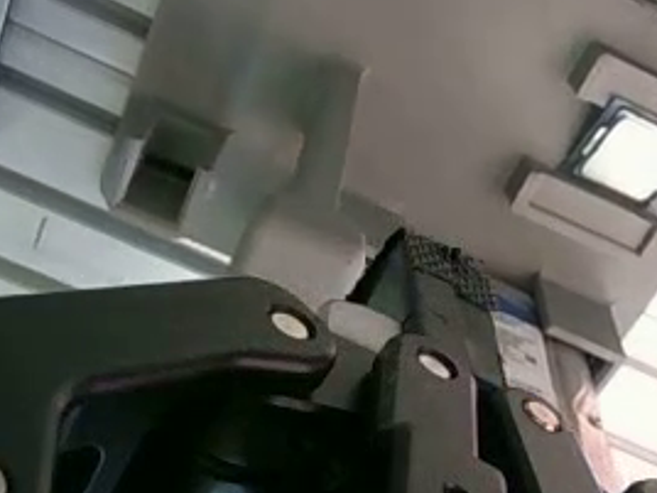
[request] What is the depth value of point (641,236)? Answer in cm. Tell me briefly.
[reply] 36.7 cm from the camera.
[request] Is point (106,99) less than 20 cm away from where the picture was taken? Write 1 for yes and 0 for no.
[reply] 0
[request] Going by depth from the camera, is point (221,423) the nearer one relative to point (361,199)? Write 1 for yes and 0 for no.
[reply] 1
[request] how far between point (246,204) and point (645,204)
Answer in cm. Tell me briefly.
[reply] I get 15.2 cm.
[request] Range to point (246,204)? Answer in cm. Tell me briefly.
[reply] Looks like 38.2 cm.
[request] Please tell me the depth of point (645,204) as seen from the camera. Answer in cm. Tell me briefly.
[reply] 36.7 cm.
